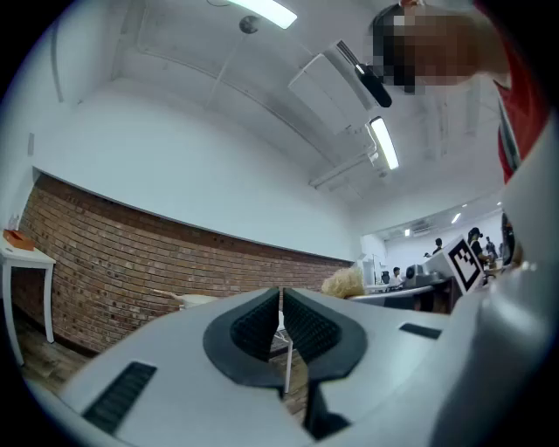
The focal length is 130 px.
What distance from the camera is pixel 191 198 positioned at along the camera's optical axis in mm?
1126

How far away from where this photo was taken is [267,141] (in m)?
2.13

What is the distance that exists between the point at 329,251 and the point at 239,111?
2894 mm

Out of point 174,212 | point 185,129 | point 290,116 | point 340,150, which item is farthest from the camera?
point 340,150

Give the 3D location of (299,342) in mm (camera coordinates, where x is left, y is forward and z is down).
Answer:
(-15, 80, 91)

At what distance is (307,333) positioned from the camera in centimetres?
7.4

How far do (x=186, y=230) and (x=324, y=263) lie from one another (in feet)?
7.76

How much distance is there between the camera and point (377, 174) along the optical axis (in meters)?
2.34

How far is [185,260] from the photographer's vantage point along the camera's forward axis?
3.510 feet

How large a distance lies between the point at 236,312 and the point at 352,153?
3.17 metres

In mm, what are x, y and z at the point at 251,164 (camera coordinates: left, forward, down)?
(401, 1736, -830)

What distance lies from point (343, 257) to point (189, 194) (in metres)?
3.06

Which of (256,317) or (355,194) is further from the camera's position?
(355,194)

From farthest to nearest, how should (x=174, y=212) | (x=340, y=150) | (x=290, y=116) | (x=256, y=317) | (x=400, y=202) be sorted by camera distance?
(x=400, y=202)
(x=340, y=150)
(x=290, y=116)
(x=174, y=212)
(x=256, y=317)

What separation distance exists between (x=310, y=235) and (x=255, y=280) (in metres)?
1.16

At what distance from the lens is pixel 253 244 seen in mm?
1603

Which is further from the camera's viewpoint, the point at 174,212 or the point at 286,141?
the point at 286,141

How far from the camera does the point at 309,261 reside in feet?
7.23

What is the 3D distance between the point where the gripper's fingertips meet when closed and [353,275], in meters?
0.08

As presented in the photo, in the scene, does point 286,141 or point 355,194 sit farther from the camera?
point 355,194

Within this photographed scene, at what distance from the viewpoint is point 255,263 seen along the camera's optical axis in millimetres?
1551

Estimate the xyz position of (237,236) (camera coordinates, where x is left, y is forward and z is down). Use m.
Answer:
(0.447, 1.343, 0.133)

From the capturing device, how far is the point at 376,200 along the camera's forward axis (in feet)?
10.59

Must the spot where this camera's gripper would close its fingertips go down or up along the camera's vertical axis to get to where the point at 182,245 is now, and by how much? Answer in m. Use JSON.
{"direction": "down", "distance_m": 0.160}

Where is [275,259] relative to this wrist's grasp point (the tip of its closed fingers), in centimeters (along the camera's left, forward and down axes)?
(6.4, 164.7, 44.1)

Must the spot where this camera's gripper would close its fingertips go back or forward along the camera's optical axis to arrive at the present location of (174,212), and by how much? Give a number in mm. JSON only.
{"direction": "forward", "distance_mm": 884}

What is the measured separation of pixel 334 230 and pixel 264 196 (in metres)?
1.83
